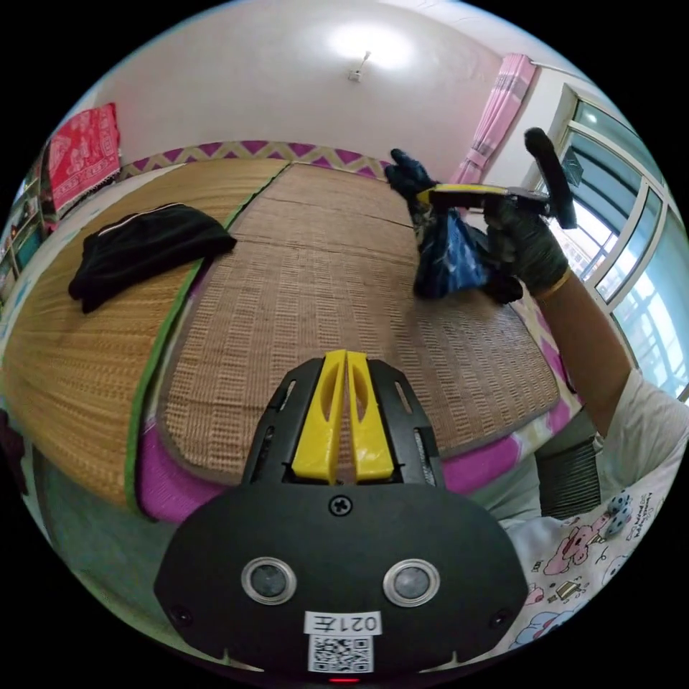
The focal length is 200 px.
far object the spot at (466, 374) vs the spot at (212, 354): The spot at (466, 374)
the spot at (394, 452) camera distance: 2.6 inches
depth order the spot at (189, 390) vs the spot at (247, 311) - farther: The spot at (247, 311)
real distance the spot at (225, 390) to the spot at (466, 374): 15.3 inches
